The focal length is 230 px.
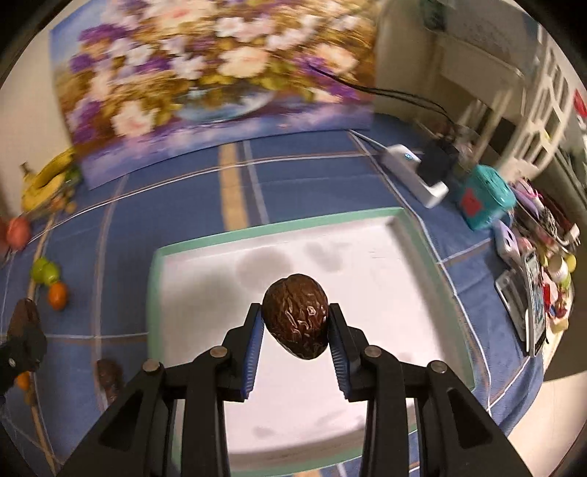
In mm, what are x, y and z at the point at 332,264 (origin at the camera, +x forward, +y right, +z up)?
(243, 43, -13)

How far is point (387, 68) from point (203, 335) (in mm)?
596

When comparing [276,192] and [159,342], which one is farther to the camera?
[276,192]

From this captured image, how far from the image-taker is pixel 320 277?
234 mm

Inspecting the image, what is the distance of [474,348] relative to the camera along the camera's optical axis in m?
0.187

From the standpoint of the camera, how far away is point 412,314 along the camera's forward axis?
0.214 m

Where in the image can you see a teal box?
(484, 198)

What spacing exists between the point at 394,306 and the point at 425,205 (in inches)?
7.12

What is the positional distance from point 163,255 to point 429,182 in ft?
1.202

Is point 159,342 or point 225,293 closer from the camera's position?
point 159,342

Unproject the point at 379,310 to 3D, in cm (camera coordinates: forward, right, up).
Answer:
(21.7, 9.1, -6.1)

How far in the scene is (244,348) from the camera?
8.2cm

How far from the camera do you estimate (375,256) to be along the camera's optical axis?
24.9 centimetres

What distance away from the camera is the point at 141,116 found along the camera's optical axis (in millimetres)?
263

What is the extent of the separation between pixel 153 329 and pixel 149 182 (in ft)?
0.826

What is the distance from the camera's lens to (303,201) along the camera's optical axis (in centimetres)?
28.5

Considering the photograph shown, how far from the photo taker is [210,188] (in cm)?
29.3

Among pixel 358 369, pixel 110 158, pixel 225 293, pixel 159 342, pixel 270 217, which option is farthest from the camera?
pixel 110 158

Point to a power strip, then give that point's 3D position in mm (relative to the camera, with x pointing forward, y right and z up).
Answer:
(412, 174), at (299, 186, 120)
